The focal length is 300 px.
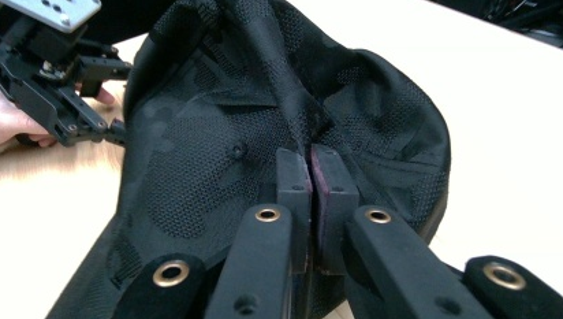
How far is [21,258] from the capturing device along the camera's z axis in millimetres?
237

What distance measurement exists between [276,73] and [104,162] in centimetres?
24.9

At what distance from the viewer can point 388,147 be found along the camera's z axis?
137 millimetres

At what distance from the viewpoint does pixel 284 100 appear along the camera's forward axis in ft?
0.392

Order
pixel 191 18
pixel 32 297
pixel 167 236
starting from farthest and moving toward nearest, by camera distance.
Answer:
pixel 32 297, pixel 191 18, pixel 167 236

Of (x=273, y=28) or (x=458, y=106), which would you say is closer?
(x=273, y=28)

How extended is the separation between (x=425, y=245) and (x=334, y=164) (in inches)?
1.53

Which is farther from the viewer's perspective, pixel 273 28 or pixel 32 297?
pixel 32 297

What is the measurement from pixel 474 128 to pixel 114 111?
0.381 meters

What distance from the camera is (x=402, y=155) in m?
0.131

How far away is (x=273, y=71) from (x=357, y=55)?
5.3cm

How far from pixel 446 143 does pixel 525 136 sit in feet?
0.697

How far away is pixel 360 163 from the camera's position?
0.435 feet

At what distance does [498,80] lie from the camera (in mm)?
319

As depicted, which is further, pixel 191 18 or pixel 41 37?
pixel 41 37

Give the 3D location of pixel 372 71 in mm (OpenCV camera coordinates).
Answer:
(46, -45, 151)

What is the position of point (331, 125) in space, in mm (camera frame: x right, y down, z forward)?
(23, -15, 135)

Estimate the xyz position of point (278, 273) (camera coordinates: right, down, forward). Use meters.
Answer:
(-0.001, 0.021, 0.056)

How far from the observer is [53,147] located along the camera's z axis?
31.5cm

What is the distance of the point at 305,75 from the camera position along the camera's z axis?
0.509ft

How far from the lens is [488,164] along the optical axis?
252 mm

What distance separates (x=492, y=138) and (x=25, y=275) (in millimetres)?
407

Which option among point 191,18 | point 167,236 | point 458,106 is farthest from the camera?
point 458,106
